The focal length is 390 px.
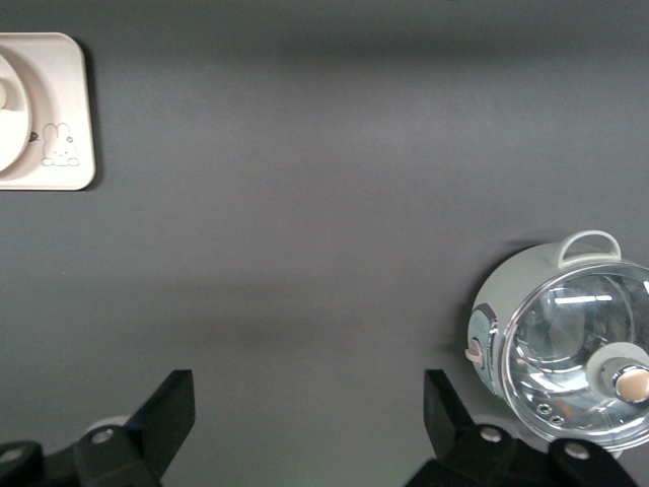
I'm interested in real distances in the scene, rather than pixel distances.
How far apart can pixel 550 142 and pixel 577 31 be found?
145 mm

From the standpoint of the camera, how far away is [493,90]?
0.54 metres

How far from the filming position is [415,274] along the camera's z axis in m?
0.59

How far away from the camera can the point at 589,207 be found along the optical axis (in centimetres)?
55.9

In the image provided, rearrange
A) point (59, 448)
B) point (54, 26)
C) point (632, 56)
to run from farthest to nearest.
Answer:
1. point (59, 448)
2. point (54, 26)
3. point (632, 56)

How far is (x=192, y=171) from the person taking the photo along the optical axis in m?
0.58

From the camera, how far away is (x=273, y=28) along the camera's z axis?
54.2cm

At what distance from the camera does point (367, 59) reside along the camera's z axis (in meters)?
0.54

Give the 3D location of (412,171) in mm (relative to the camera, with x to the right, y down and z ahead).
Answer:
(122, -105, 564)

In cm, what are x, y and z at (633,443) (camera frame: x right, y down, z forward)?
(37.2, 24.1, 47.3)

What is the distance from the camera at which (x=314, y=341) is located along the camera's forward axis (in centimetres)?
62.0

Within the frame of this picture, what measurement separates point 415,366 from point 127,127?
1.872 feet

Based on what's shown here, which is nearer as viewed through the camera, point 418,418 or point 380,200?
point 380,200

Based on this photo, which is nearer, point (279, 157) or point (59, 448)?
point (279, 157)

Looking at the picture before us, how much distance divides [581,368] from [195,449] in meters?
0.61

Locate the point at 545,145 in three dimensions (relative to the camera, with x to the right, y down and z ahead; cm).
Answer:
(30.6, -14.0, 54.7)

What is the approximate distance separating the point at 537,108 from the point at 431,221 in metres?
0.21

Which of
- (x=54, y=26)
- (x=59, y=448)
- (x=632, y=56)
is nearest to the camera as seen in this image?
(x=632, y=56)

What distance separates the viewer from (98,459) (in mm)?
98

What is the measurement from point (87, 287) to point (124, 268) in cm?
7.3

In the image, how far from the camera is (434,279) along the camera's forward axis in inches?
23.27

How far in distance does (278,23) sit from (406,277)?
0.41 meters
